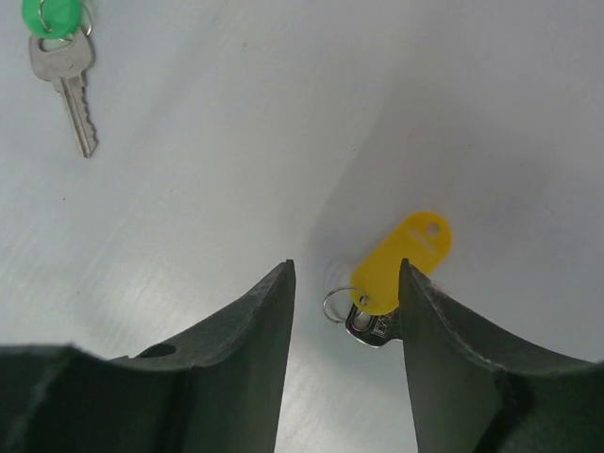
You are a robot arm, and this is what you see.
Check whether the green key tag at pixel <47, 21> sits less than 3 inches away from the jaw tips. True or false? false
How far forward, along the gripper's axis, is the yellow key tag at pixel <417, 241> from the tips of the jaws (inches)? 0.7 inches
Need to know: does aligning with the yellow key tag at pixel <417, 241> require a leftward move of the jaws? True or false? false
